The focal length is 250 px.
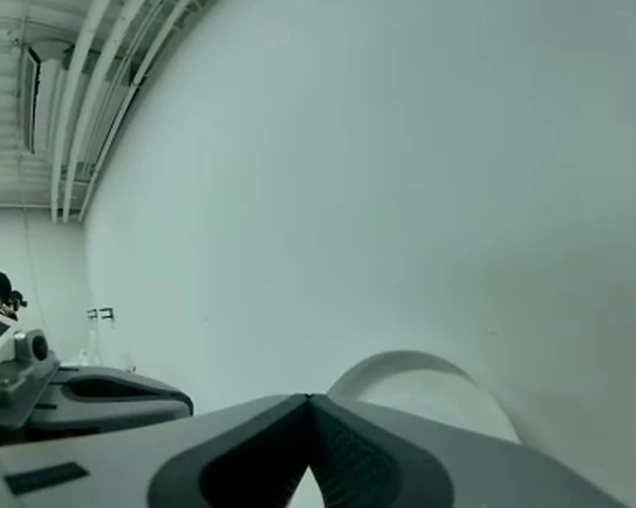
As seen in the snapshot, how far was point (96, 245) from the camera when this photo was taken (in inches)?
81.09

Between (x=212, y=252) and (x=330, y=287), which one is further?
(x=212, y=252)

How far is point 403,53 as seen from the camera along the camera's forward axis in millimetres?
412

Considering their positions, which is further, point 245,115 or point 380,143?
point 245,115

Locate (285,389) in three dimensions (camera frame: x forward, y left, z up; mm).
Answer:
(565, 80, -338)

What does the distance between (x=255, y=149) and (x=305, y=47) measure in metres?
0.305

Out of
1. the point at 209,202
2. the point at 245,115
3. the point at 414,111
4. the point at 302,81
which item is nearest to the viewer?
the point at 414,111

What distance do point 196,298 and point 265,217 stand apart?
1.452 feet

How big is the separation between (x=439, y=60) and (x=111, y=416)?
62.3cm

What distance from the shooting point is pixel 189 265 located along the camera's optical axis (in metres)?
0.852

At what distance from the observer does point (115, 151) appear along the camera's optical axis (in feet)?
5.609

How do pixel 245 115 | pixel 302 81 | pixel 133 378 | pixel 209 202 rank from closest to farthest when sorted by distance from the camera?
pixel 133 378, pixel 302 81, pixel 245 115, pixel 209 202

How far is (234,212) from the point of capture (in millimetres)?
695

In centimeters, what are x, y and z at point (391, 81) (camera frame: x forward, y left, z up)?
(42.9, -14.3, 33.6)

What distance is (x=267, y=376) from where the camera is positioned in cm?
60.5

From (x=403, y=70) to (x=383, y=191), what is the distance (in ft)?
0.809

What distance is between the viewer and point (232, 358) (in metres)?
0.695

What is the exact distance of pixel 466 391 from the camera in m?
0.309

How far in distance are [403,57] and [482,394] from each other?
1.988 ft

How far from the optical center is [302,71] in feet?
1.839

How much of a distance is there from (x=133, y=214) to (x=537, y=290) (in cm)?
178.0

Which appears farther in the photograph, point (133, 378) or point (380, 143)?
point (380, 143)

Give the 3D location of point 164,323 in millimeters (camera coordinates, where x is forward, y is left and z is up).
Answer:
(1004, 702, -311)
